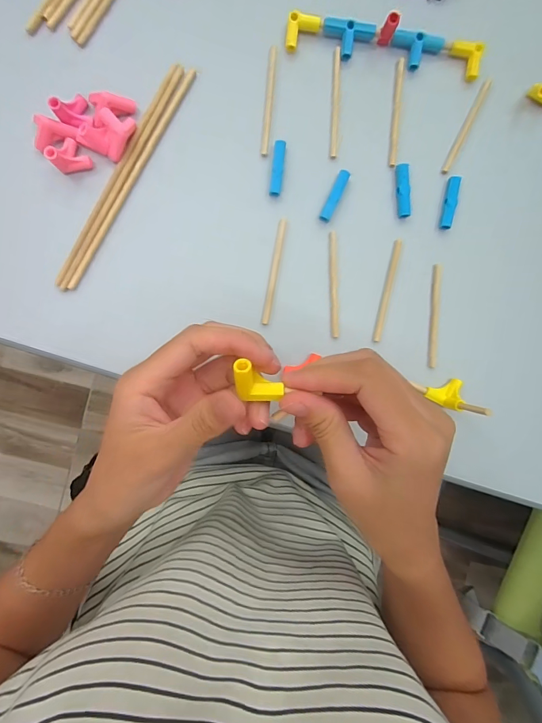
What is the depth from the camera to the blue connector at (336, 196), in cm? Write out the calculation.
Opposite edges: (346, 170), (323, 222)
Actual span parallel to the image plane ≈ 4.6 cm
Span in pixels = √((346 - 323)² + (222 - 170)²) = 57 px
Focal length ≈ 380 px
Depth = focal length × actual span / span in pixels = 380 × 4.6 / 57 = 30.7 cm
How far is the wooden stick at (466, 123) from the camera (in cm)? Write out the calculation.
Opposite edges: (489, 79), (443, 174)
Actual span parallel to the image plane ≈ 8.7 cm
Span in pixels = √((489 - 443)² + (174 - 79)²) = 106 px
Depth = focal length × actual span / span in pixels = 380 × 8.7 / 106 = 31.2 cm
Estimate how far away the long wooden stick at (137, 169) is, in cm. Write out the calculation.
Opposite edges: (193, 69), (68, 289)
Actual span parallel to the image plane ≈ 20.1 cm
Span in pixels = √((193 - 68)² + (289 - 69)²) = 253 px
Depth = focal length × actual span / span in pixels = 380 × 20.1 / 253 = 30.2 cm
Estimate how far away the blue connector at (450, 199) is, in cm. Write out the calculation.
Opposite edges: (455, 175), (445, 230)
Actual span parallel to the image plane ≈ 4.6 cm
Span in pixels = √((455 - 445)² + (230 - 175)²) = 56 px
Depth = focal length × actual span / span in pixels = 380 × 4.6 / 56 = 31.2 cm
